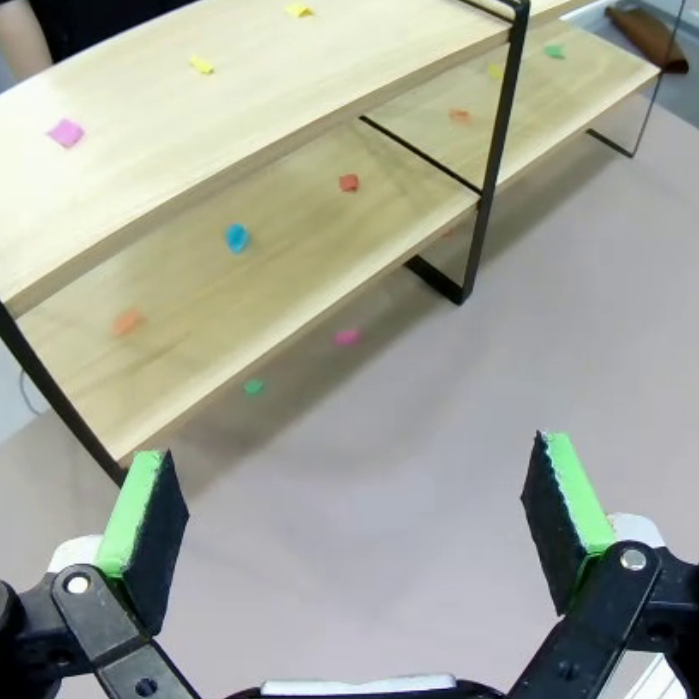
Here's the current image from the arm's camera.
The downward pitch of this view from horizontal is 57 degrees.
